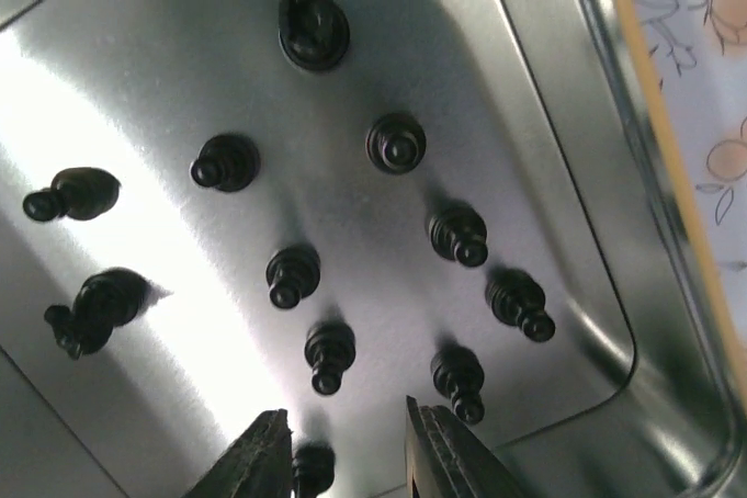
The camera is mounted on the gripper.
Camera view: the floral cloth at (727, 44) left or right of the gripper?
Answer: right
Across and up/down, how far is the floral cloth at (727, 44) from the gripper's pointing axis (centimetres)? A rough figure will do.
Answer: right by 10 and up by 7
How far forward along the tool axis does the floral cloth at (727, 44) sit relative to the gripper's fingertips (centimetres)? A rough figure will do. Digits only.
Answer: 7
